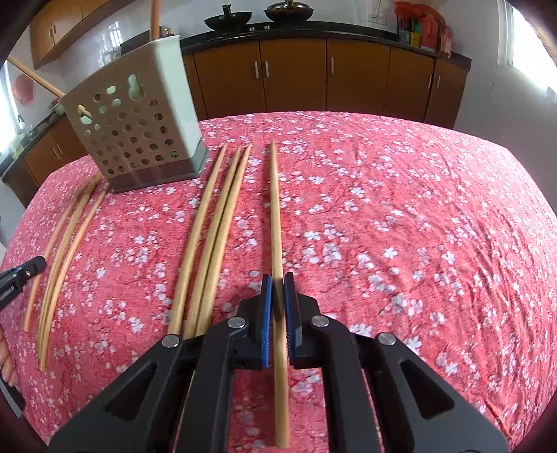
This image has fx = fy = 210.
1. Say whether the stick at x=274, y=208 is located less than 30 cm from the camera that shot this.
Yes
2. Quick one: pixel x=297, y=327 or pixel x=460, y=198, which is farther out from the camera?
Pixel x=460, y=198
3. I'm trying to figure out how much farther back pixel x=327, y=45 is than pixel x=452, y=185. Any idea? Round it.
About 69 cm
4. What depth would a depth sensor at the camera report for pixel x=444, y=238? Round it.
About 14 cm
